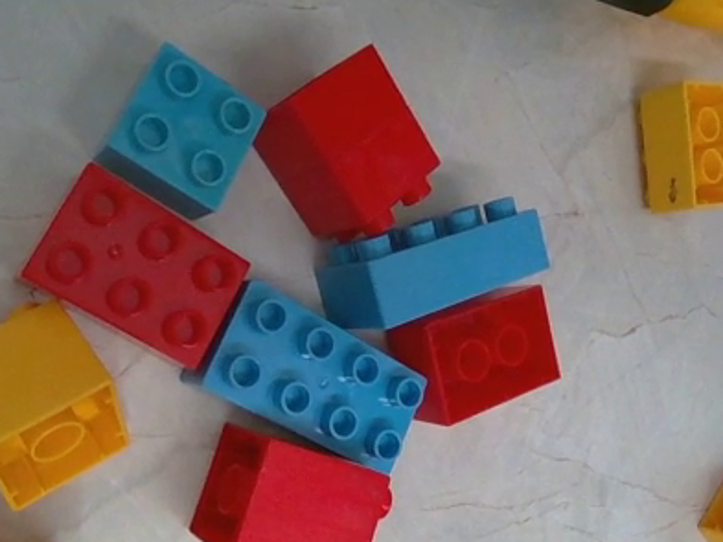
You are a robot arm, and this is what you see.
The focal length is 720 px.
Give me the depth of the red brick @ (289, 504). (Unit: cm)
17.6 cm

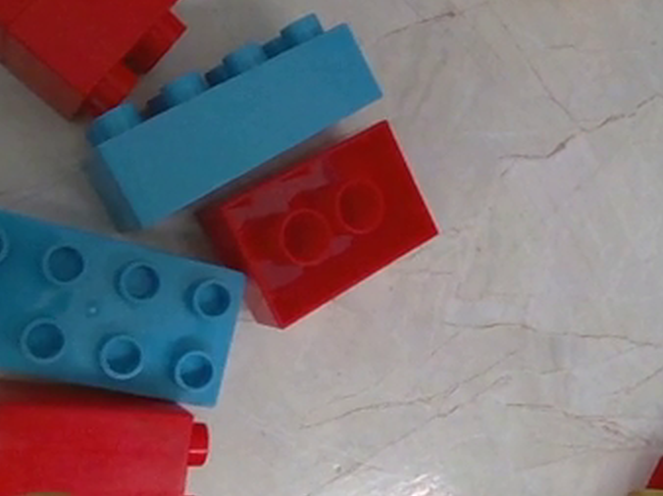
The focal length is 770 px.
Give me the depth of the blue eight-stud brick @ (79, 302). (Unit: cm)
16.2 cm

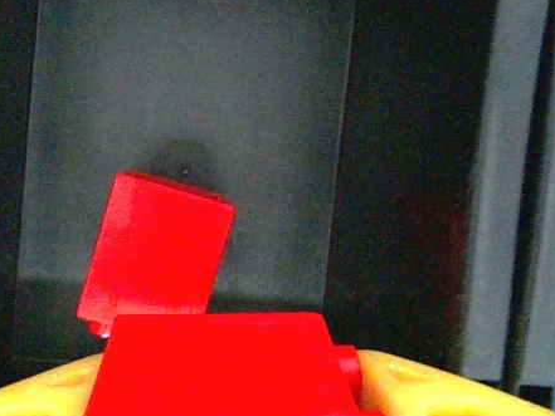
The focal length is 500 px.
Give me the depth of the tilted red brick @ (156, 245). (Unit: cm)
12.3 cm

